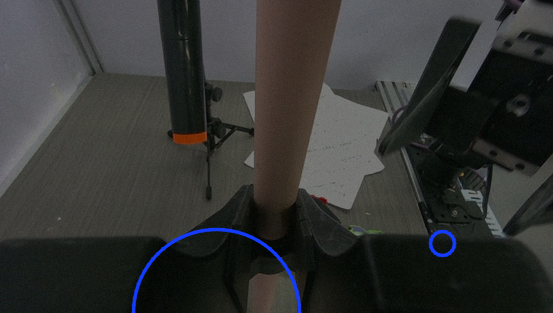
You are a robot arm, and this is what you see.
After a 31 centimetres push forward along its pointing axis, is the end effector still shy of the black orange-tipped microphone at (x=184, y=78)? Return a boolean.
False

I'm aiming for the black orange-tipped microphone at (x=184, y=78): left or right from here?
Should be left.

